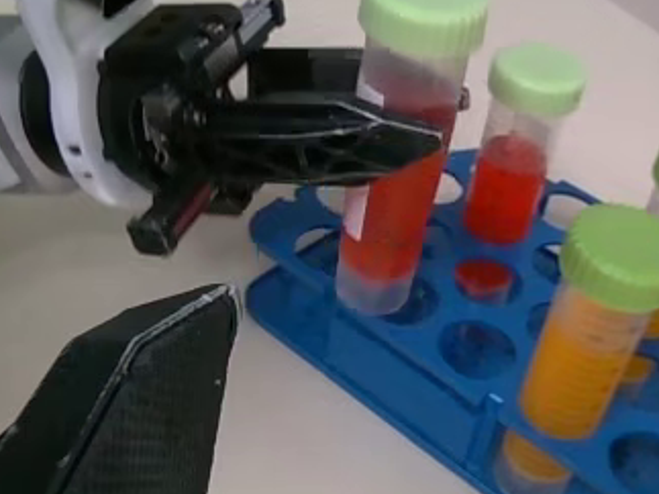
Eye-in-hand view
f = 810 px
1. Tell me the distance from the viewpoint to point (290, 58). Use centimeters. Reply in plain English.
The z-distance from the camera to point (290, 58) is 28.2 cm.
2. What's farther from the viewpoint: point (598, 343) or point (5, 135)? Reply in plain English.
For point (598, 343) versus point (5, 135), the deeper object is point (5, 135).
3. Can you tell if point (213, 154) is closer to the camera than point (496, 205)?
yes
4. Estimate the distance between the camera and point (388, 478). Use centimeters. Reply in plain English.
In this image, the depth of point (388, 478) is roughly 28.9 cm.
5. Point (496, 205) and point (5, 135): distance in centimeters? Reply in plain English.
Measured point to point, point (496, 205) and point (5, 135) are 17.2 cm apart.
6. Point (598, 343) is how far from point (170, 111) in centimeters? Reply in plain English.
A straight line from point (170, 111) to point (598, 343) would be 13.7 cm long.
7. How far back from the lens is point (170, 111) in centimeters? Reply in plain English.
Looking through the camera, point (170, 111) is about 23.2 cm away.
